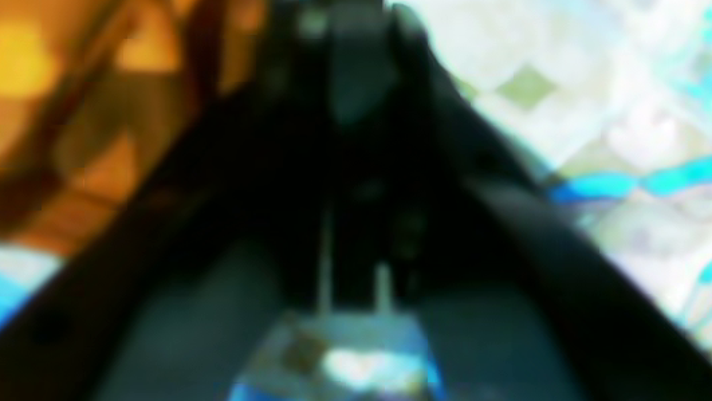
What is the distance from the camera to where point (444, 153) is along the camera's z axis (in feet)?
0.278

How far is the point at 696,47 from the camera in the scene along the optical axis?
0.105 metres

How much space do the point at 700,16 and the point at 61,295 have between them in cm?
9.1

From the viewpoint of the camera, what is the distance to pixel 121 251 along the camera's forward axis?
0.241 ft

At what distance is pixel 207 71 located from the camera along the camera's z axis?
10.6 cm

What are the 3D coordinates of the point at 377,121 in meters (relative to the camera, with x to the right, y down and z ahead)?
(0.003, -0.010, 0.092)

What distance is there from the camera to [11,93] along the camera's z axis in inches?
4.15

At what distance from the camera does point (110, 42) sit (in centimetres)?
10.2

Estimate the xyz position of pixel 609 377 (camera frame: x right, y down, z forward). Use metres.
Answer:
(0.020, 0.014, 0.061)

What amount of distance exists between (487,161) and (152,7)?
5.2 cm

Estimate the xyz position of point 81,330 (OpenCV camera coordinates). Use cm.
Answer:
(-2.4, 1.1, 6.5)

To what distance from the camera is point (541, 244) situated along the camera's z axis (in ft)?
0.241

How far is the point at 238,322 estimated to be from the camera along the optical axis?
0.308 ft

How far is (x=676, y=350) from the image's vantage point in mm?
64
